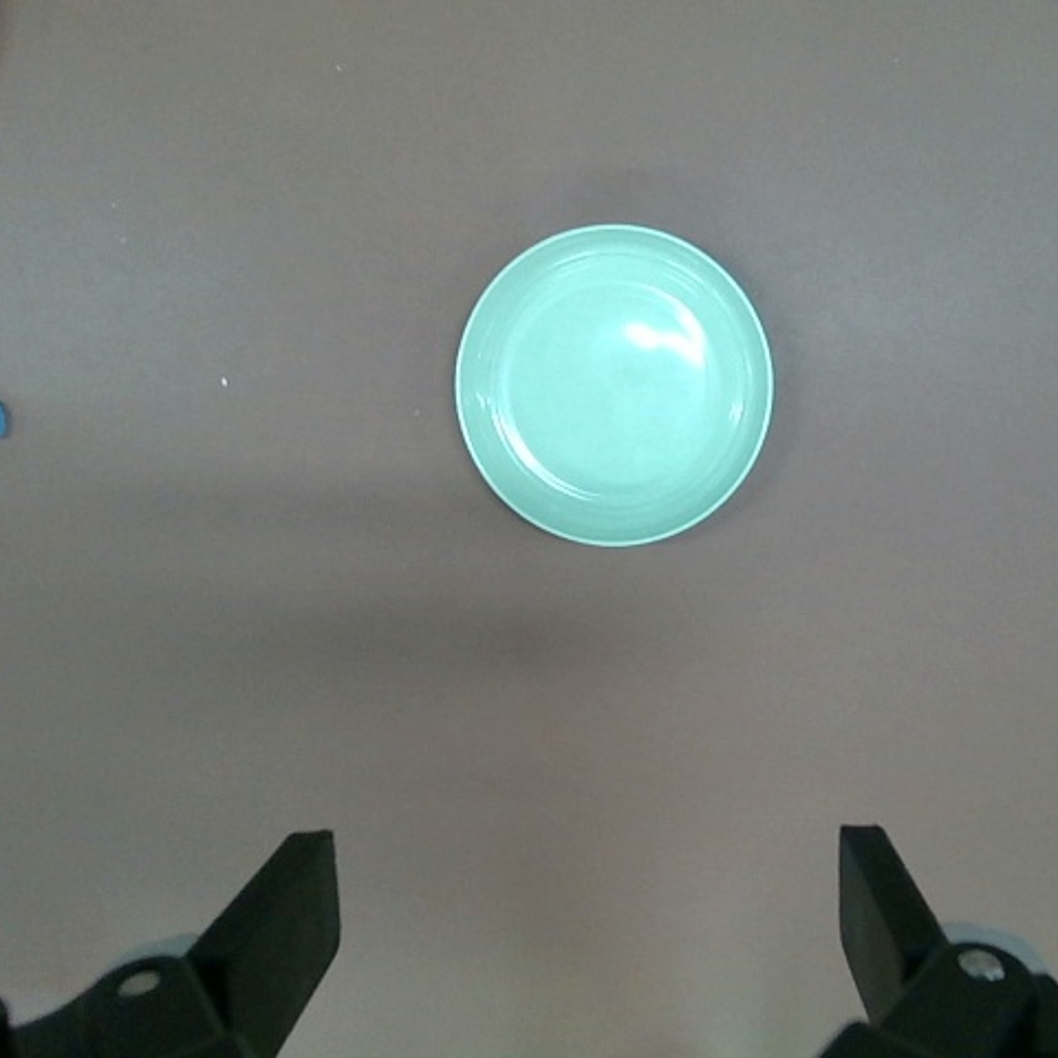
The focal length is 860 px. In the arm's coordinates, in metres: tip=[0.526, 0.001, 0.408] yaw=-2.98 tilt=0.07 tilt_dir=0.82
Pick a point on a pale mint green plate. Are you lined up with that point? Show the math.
Pale mint green plate: pixel (611, 358)
Where the gripper would land: (656, 528)
Offset right in the picture ≈ -0.029 m
Offset up in the picture ≈ 0.108 m
Picture right, in the arm's axes = (cos(yaw), sin(yaw)) = (cos(-2.98), sin(-2.98)) = (-0.987, -0.161)
Picture up, in the arm's axes = (-sin(yaw), cos(yaw)) = (0.161, -0.987)
Move = offset right × picture right + offset up × picture up = -0.029 × (-0.987, -0.161) + 0.108 × (0.161, -0.987) = (0.046, -0.102) m
New position = tip + move = (0.526, 0.001) + (0.046, -0.102) = (0.572, -0.101) m
Distance to move = √(0.046² + (-0.102)²) = 0.112 m
Lined up (within 0.02 m)? 0.112 ≥ 0.02, so no
